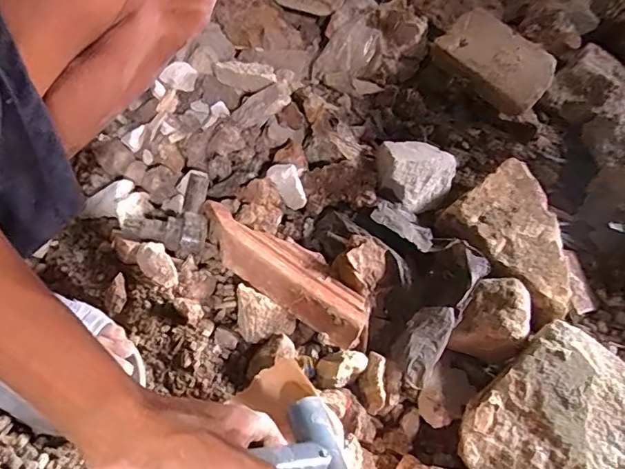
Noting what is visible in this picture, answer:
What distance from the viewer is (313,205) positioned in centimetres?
56.9

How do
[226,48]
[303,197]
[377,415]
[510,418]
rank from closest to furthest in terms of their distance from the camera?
[510,418] < [377,415] < [303,197] < [226,48]

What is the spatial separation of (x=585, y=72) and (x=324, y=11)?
41.2 cm

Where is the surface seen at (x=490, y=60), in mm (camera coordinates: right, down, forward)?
(259, -253, 715)

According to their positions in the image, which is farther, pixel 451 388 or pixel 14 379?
pixel 451 388

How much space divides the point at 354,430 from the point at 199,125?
392 mm

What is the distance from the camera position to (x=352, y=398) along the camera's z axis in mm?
474

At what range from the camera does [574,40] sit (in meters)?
0.79

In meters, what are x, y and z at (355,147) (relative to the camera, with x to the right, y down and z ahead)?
(0.052, -0.105, 0.595)

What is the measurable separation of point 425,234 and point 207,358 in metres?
0.27

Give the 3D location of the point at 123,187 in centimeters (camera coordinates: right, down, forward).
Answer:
(-21.5, -5.3, 55.9)

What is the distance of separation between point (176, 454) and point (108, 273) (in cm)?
28.5

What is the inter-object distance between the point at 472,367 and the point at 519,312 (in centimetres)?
8.9

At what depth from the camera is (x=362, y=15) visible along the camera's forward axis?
0.76m

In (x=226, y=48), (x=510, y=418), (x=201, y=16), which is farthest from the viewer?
(x=226, y=48)

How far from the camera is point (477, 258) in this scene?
1.669 feet

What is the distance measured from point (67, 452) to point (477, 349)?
40.9 centimetres

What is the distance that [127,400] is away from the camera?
0.28 m

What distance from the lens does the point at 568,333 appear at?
48.4cm

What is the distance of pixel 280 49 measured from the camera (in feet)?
2.26

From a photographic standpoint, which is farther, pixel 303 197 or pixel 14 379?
pixel 303 197

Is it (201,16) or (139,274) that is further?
(139,274)

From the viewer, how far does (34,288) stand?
11.13 inches
